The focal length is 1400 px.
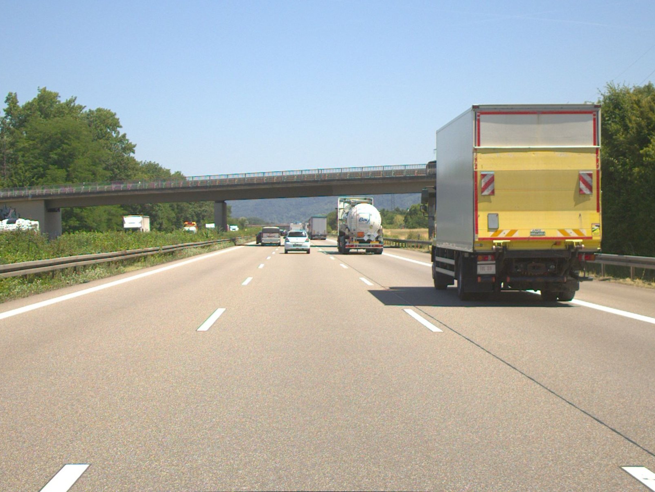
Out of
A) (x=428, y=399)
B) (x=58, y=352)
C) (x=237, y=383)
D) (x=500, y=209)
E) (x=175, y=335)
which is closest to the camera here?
(x=428, y=399)

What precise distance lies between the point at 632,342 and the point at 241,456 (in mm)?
10841

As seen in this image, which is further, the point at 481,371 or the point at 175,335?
the point at 175,335

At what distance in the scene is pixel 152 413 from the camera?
11414 millimetres

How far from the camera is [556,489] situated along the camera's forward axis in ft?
27.1

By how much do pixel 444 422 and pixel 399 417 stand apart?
0.46m

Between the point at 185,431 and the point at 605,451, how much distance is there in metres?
3.08

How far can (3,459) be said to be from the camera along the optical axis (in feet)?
29.8

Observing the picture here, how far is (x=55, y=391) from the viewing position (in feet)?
42.6

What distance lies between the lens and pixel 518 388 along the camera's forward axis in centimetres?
1344

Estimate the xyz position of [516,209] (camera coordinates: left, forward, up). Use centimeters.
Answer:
(-357, 2654, 68)

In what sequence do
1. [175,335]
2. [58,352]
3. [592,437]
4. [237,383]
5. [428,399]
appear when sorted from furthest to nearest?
[175,335] → [58,352] → [237,383] → [428,399] → [592,437]

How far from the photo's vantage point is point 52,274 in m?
36.9

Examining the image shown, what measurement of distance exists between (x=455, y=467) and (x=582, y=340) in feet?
34.5

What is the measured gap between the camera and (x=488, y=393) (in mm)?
12962

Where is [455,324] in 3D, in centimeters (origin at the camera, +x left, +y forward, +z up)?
(-203, 2233, -123)

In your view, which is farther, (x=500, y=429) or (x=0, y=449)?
(x=500, y=429)

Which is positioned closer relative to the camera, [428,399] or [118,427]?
[118,427]

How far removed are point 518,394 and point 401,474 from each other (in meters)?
4.41

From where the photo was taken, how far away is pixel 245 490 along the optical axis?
8191mm

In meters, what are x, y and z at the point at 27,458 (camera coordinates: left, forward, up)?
(1.97, 9.19, -1.39)

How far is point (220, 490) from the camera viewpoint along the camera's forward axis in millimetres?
8133

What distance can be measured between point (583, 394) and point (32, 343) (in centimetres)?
804
